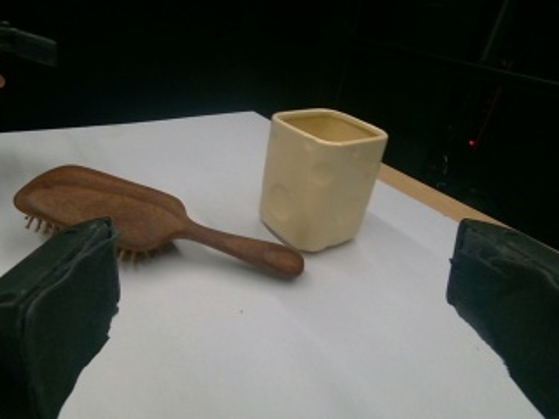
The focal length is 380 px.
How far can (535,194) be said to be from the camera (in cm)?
150.6

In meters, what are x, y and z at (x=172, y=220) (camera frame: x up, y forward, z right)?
(-0.009, 0.302, -0.087)

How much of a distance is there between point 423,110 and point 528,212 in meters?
0.557

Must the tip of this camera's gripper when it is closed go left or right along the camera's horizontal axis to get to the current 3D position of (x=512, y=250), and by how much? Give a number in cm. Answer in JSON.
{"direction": "right", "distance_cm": 4.6}

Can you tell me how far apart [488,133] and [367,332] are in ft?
6.446

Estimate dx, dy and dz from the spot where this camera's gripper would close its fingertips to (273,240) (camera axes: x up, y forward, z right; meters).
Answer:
(-0.023, 0.250, -0.006)

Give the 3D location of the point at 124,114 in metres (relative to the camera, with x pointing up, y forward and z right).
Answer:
(0.227, 0.877, -0.369)

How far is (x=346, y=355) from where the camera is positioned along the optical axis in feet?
0.856

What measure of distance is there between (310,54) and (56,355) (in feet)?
4.499

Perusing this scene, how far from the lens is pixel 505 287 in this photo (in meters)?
0.077

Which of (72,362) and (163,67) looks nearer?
(72,362)

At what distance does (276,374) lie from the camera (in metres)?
0.239

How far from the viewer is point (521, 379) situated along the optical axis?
0.074 meters

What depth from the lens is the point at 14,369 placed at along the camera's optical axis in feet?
0.181

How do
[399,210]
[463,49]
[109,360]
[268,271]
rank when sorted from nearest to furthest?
[109,360] → [268,271] → [399,210] → [463,49]

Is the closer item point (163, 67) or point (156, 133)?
point (156, 133)

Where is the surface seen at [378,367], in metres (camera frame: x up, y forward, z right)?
(-0.105, 0.257, 0.065)

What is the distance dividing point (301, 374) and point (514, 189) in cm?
169.8

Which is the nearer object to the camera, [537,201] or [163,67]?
[163,67]

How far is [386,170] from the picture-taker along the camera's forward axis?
1.971ft

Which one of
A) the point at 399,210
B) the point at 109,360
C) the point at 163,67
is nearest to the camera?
the point at 109,360

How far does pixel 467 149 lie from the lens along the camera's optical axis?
196.0 centimetres

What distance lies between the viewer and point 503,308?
78 millimetres

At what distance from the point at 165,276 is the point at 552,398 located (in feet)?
0.878

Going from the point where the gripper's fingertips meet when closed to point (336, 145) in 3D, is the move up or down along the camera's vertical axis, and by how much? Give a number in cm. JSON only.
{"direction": "up", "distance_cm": 5.5}

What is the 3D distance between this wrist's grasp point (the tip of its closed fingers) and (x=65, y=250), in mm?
59

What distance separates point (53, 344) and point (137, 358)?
0.190m
